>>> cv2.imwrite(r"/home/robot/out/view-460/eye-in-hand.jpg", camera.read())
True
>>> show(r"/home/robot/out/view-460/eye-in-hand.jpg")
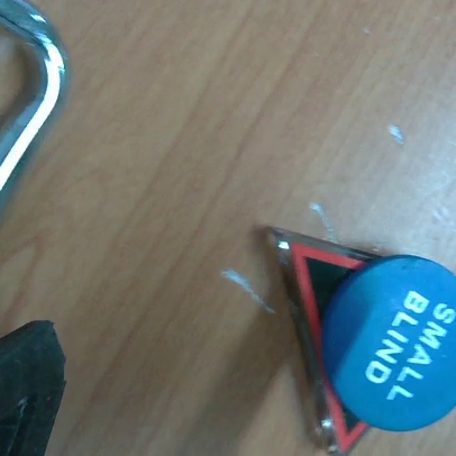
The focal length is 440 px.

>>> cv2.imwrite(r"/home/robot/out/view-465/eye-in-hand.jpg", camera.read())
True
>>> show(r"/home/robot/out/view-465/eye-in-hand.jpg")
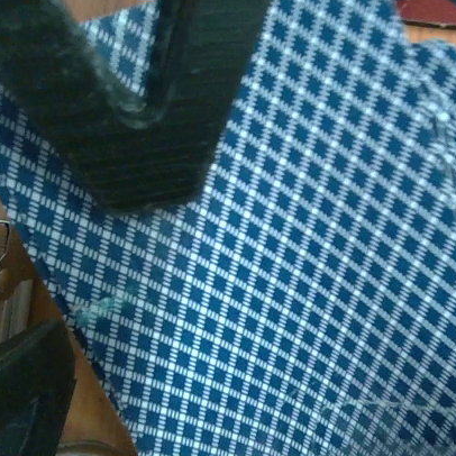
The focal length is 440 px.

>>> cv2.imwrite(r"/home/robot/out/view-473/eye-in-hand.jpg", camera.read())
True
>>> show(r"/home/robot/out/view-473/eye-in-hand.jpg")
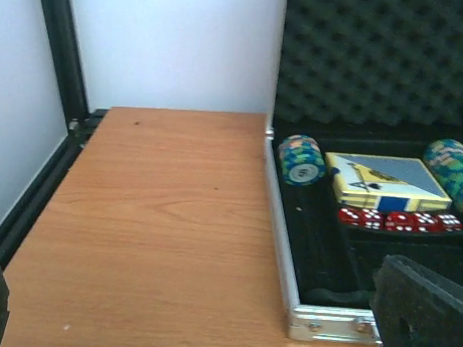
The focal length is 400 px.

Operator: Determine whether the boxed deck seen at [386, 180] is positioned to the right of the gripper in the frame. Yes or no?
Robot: yes
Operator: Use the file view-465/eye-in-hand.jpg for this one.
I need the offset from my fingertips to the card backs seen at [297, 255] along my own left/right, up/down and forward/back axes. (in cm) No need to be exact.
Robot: Move the gripper 0 cm to the right, 3 cm up and 1 cm back.
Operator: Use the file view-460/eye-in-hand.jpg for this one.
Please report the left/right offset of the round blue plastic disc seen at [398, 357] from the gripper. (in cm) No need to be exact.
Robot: Best guess: 4 cm to the right.
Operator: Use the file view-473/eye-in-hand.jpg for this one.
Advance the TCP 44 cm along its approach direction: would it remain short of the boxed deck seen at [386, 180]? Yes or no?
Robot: no
